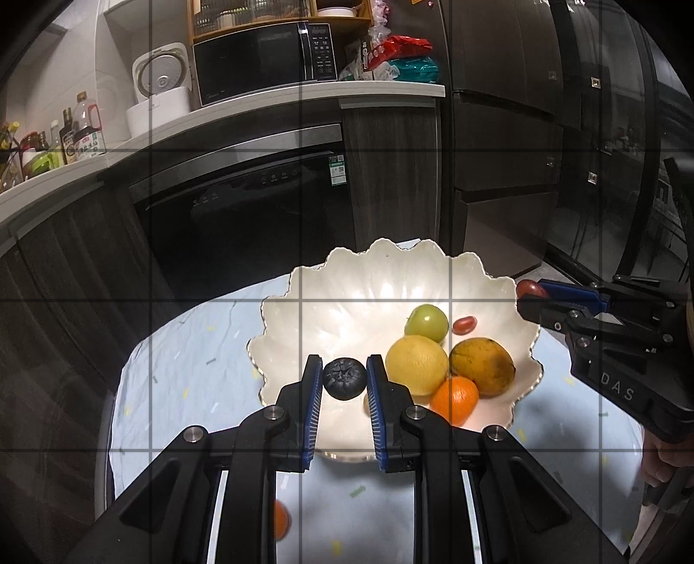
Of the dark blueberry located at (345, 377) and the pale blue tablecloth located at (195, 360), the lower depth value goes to the dark blueberry.
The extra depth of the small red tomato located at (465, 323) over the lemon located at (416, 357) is 2.7 inches.
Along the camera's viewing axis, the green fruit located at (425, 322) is 10.1 inches out.
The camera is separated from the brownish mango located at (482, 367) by 8.2 inches.
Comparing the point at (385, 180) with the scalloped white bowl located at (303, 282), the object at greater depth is the point at (385, 180).
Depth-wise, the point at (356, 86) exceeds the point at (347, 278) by 7.0 inches.
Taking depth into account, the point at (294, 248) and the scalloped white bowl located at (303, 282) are 18.6 inches apart.
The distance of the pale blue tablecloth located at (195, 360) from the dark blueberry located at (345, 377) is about 11.0 inches.
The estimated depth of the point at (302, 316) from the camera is 12.2 inches.
